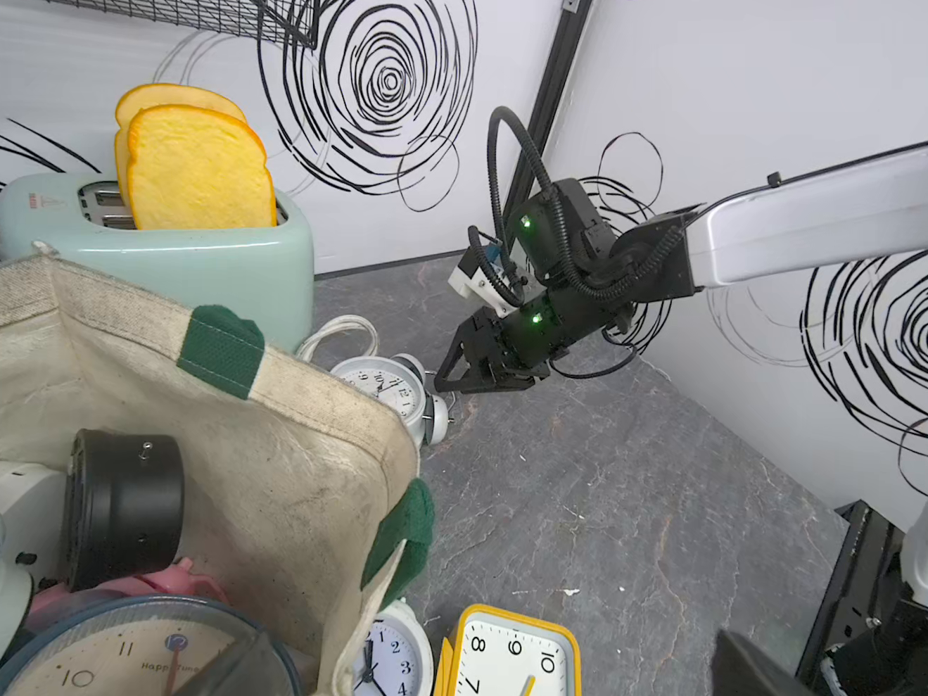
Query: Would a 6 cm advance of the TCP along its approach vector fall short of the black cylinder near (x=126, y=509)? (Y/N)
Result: Y
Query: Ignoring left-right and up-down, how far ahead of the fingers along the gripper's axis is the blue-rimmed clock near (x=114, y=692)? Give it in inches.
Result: 2.5 in more.
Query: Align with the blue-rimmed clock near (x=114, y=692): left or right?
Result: Left, I think.
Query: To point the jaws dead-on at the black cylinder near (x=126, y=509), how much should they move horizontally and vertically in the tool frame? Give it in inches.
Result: The in-plane displacement from the gripper axis to the black cylinder near (x=126, y=509) amounts to 8.0 in to the left and 3.5 in down.
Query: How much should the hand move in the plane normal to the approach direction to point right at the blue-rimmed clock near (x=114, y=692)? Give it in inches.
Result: Go 6.5 in to the left and 4.6 in down.
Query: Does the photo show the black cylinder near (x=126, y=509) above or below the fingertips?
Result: The black cylinder near (x=126, y=509) appears above the fingertips in the photo.
